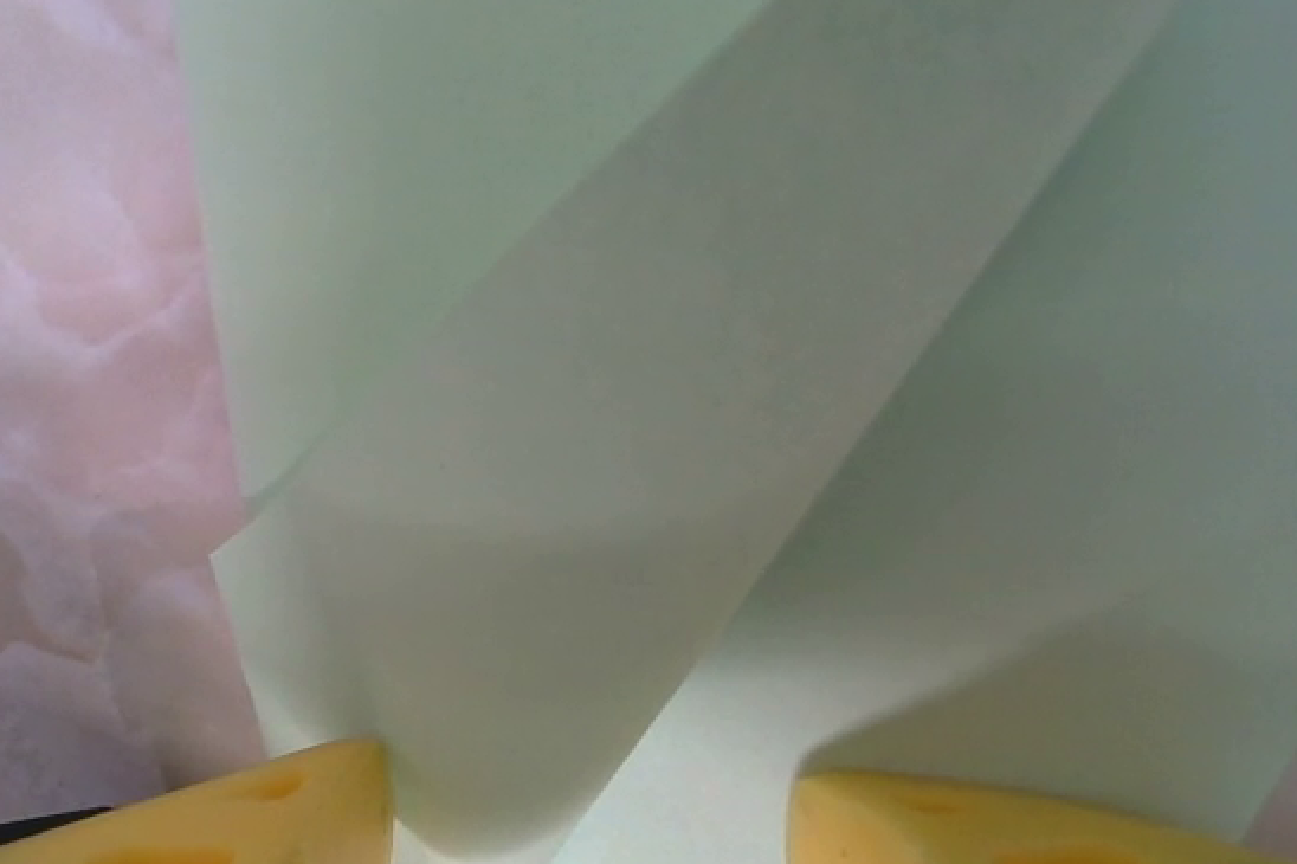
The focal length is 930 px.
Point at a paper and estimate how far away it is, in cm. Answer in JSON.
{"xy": [1075, 576], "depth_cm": 6.2}
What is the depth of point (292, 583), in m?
0.093
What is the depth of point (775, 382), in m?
0.065
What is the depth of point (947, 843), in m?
0.068
